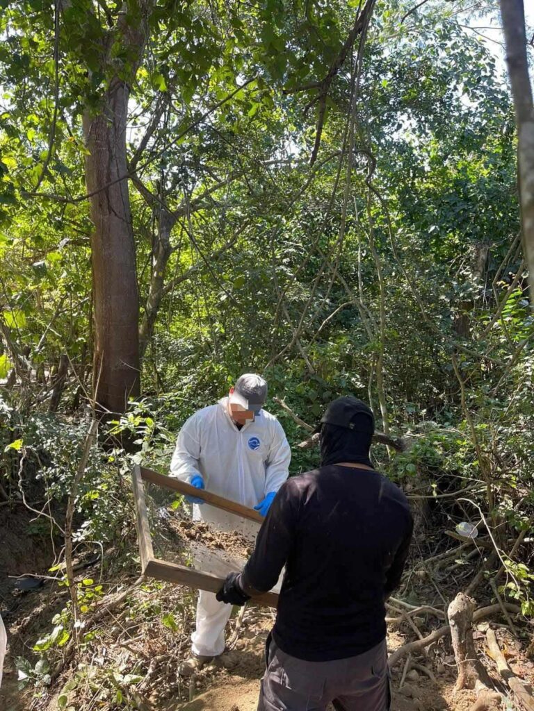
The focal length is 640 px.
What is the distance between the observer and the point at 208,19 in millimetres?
6355

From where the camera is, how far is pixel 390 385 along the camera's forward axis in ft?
24.4

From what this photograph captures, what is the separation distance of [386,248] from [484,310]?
8.23 ft

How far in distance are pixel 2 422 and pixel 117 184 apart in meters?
3.03

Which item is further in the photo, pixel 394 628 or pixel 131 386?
pixel 131 386

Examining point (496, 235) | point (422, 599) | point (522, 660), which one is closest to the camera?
point (522, 660)

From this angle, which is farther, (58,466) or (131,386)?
(131,386)

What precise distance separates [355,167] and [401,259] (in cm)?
183

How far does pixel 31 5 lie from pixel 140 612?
3862mm

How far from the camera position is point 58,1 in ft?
10.3

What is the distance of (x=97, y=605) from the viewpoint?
4.82 metres

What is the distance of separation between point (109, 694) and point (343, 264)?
6356 mm

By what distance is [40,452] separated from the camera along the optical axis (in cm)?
699

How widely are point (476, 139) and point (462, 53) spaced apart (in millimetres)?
1254

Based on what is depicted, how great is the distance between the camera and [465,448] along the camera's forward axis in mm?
4969

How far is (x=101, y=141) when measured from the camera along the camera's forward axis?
23.7ft

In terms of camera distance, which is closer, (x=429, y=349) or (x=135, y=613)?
(x=135, y=613)

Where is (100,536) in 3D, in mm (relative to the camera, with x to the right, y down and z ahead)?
(-1422, 1546, 5445)

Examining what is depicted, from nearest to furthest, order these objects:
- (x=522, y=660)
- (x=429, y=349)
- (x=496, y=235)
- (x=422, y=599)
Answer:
(x=522, y=660) < (x=422, y=599) < (x=429, y=349) < (x=496, y=235)

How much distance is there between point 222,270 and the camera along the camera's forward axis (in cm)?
774

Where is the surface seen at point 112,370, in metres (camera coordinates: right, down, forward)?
(-1.84, 0.18, 7.61)

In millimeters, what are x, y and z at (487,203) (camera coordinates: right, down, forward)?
(3166, -2179, 9148)

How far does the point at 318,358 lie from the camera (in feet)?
22.1
